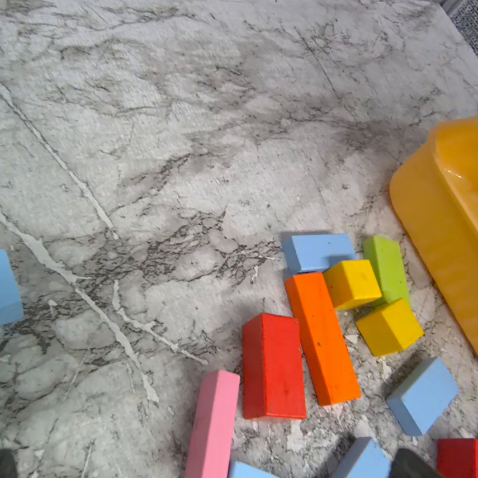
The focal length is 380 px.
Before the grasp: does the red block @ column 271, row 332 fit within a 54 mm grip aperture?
yes
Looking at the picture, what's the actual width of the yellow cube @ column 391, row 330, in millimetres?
39 mm
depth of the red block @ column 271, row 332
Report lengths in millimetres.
235 mm
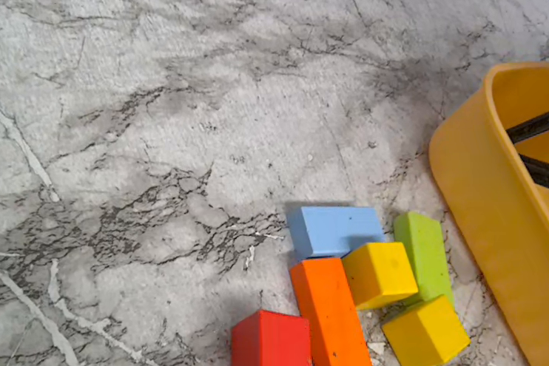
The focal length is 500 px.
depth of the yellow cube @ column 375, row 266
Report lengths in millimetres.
270 mm
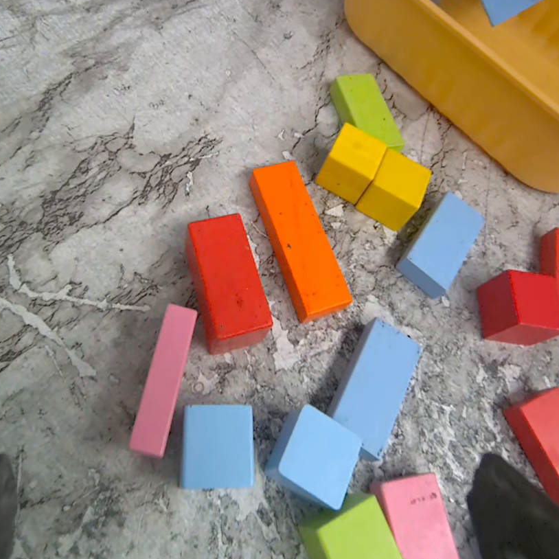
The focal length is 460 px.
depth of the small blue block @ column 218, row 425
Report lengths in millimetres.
191 mm
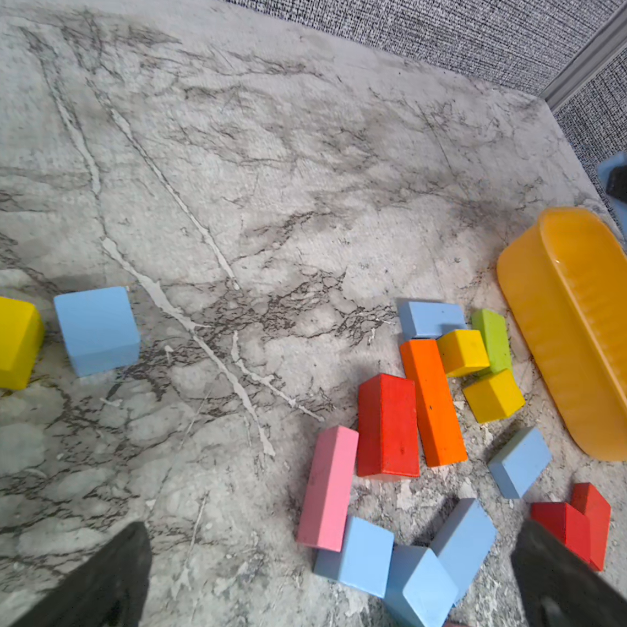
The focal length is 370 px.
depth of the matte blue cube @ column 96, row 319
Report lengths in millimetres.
170 mm
